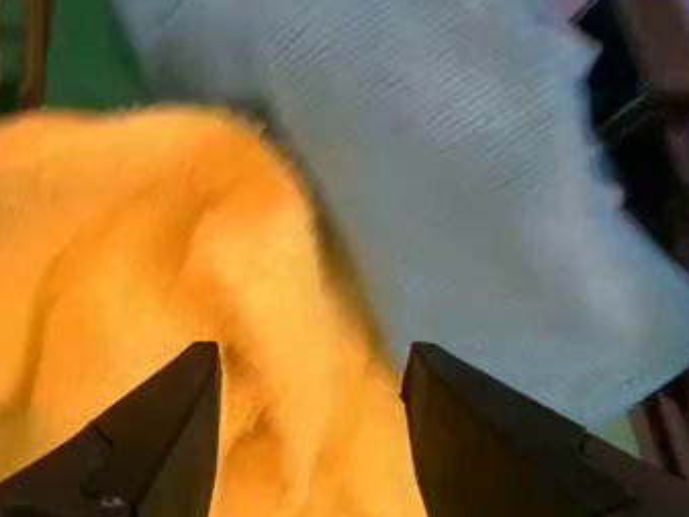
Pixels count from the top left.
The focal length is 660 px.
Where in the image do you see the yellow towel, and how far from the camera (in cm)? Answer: <86, 272>, 16.3 centimetres
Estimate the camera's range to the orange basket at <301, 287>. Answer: Not in view
